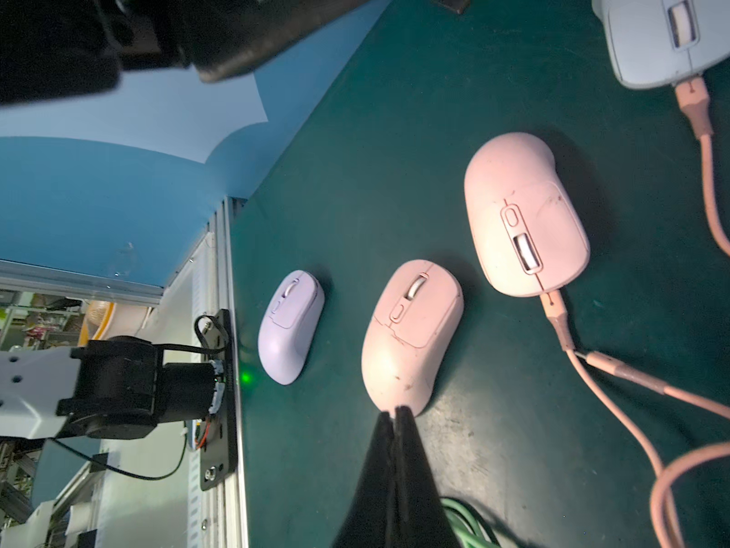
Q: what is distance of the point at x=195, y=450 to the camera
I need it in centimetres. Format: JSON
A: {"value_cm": 43.9}
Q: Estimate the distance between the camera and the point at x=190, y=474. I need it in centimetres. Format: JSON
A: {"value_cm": 43.2}
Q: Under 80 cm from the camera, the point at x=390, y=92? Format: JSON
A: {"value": true}
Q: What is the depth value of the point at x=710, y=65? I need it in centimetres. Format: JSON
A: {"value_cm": 13.7}
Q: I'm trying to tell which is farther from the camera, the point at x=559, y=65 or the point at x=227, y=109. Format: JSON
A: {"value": "point at x=227, y=109"}
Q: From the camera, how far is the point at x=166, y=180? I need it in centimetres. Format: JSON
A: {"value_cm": 53.4}
